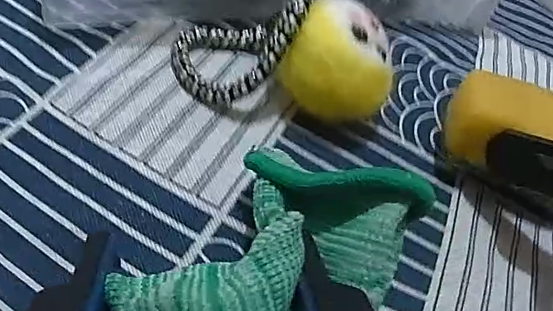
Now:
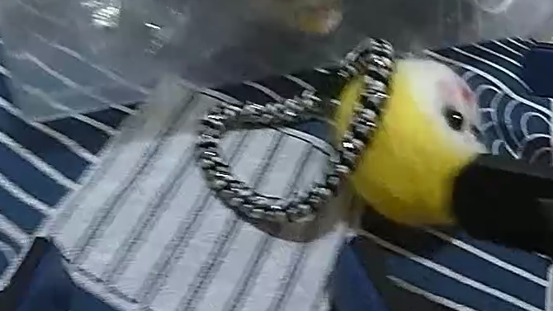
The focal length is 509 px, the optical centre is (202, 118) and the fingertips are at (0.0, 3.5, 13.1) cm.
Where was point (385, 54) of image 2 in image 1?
out of view
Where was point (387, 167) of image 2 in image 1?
[304, 61]
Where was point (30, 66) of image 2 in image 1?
out of view
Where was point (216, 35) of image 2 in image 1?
out of view
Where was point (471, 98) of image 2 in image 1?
[380, 31]
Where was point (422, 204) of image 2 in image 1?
[331, 91]
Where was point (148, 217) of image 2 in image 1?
[130, 93]
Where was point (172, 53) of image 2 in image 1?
out of view
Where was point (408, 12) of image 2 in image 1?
out of view
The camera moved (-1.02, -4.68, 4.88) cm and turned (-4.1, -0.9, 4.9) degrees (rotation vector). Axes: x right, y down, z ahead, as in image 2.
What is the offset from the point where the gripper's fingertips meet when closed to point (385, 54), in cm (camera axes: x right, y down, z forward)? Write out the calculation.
Same point in image 1: out of view, so can't triangulate
Estimated depth ≈ 12.7 cm
Right of the camera ≈ 4.8 cm
Down from the camera ≈ -1.7 cm
From the fingertips = (right, down, depth) - fingertips = (4.8, -1.7, 12.7) - (0.0, 3.5, 13.1) = (4.8, -5.2, -0.4) cm
If I closed now, would that point be between the fingertips? no
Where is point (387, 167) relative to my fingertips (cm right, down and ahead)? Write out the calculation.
Same point in image 1: (304, 61)
Lens distortion: small
Without the rotation = (304, 61) rotated by (4.1, 0.9, -4.9) degrees = (307, 15)
Parallax in y = 15 - 167 = -152 px
Pixels from centre = 15 - 118 = -103 px
Depth = (focal length · move down - pixels from centre · move ahead) / parallax = (509 · (-4.68) - (-103) · 4.88) / (-152) = (-2382.12 - (-502.64)) / (-152) = -1879.48 / (-152) = 12.4 cm
Right of the camera ≈ 4.7 cm
Down from the camera ≈ 1.3 cm
From the fingertips = (right, down, depth) - fingertips = (4.7, 1.3, 12.4) - (0.0, 3.5, 13.1) = (4.7, -2.2, -0.7) cm
If I closed now, would that point be between the fingertips? no
